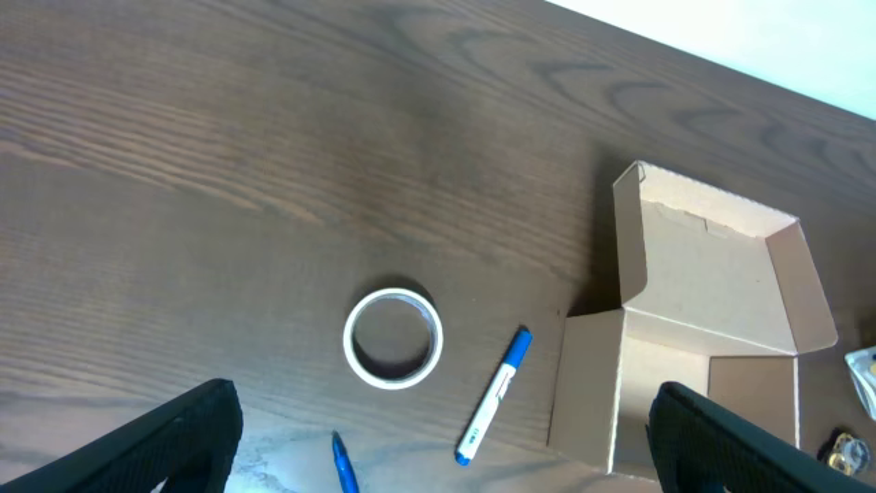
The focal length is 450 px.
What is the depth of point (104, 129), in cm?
40.4
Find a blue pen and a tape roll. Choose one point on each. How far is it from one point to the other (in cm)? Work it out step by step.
Blue pen: at (470, 443), depth ≈ 41.3 cm
Tape roll: at (393, 293), depth ≈ 42.3 cm
Offset in the image plane ≈ 15.6 cm
Depth offset = 42.3 − 41.3 = 1.0 cm
Total distance = √(offset in the image plane² + depth offset²) = √(15.6² + 1.0²) = 15.6 cm
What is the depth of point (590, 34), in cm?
56.8
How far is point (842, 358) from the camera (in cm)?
55.6
